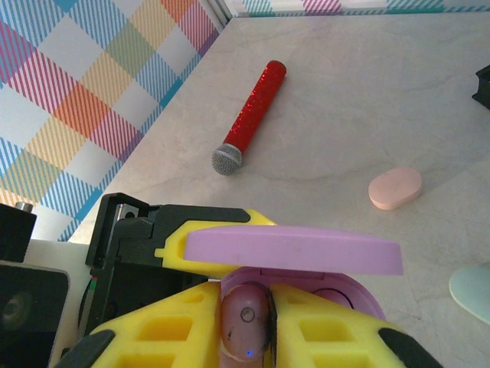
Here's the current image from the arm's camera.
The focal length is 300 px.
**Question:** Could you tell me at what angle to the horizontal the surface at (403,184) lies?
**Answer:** 2°

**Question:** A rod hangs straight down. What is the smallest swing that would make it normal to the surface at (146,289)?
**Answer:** 90°

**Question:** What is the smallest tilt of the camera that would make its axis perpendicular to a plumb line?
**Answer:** 49°

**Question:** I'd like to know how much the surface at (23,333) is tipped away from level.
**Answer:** 74°

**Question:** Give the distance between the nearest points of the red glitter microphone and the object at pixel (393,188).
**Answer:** 20 cm

